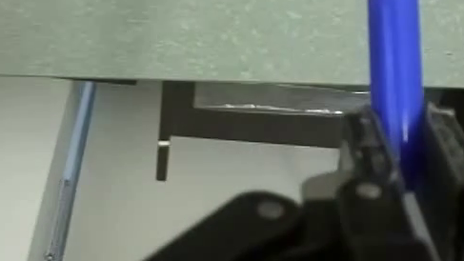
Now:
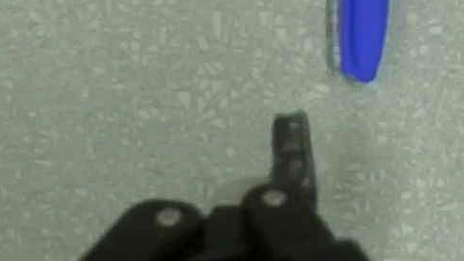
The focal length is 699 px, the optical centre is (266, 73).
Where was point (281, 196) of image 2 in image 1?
on the gripper
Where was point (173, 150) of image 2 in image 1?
out of view
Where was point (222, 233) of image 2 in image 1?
on the gripper
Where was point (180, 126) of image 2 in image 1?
out of view
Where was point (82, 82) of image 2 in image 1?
out of view
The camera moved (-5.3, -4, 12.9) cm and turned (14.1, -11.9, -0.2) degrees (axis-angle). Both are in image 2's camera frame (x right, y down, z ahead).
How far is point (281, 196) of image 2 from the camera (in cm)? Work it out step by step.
Same point in image 1: it moves with the camera, so can't triangulate
Depth ≈ 12.5 cm
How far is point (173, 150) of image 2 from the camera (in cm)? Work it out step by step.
Same point in image 1: out of view, so can't triangulate
Depth ≈ 27.7 cm
